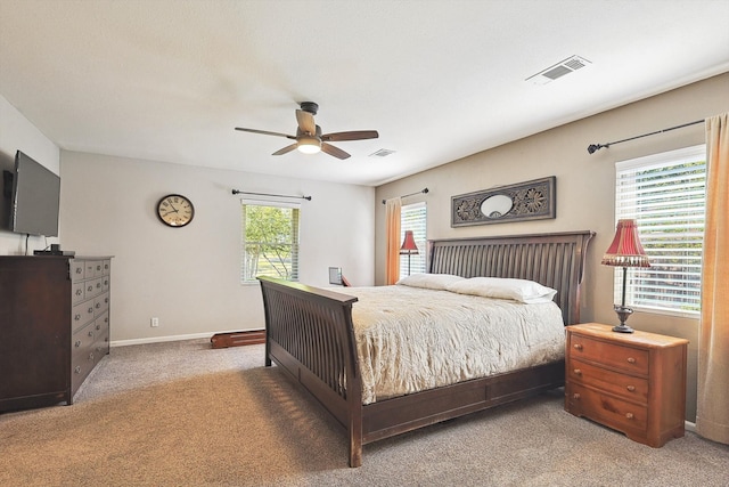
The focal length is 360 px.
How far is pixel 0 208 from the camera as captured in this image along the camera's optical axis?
9.92ft

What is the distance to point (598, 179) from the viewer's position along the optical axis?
323 centimetres

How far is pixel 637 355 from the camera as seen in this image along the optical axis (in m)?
2.41

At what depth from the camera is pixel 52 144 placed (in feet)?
13.8

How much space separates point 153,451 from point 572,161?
408 cm

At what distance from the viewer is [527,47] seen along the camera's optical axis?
2.24 m

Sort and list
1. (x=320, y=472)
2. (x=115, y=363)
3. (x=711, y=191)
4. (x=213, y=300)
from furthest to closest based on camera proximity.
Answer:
(x=213, y=300) > (x=115, y=363) > (x=711, y=191) > (x=320, y=472)

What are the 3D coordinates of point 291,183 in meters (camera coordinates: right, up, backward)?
(-1.20, 0.99, -5.93)

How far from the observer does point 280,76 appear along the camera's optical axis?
8.58 ft

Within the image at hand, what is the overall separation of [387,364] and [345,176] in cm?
409

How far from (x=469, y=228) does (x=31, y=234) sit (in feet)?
15.1

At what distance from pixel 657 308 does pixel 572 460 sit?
1.44 metres

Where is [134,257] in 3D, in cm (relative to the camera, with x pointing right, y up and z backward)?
(-308, -18, -487)

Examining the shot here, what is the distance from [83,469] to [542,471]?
103 inches

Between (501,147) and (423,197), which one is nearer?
(501,147)

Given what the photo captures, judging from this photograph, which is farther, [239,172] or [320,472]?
[239,172]

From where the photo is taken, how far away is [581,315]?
10.8 feet

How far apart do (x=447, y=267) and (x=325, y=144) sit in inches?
92.0

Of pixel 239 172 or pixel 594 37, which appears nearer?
pixel 594 37

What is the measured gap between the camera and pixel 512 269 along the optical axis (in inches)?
151

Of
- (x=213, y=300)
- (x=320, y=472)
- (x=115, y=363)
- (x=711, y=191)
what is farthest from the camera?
(x=213, y=300)

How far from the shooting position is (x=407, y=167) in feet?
17.5

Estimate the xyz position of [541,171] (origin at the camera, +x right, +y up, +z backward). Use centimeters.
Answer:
(184, 74, -376)
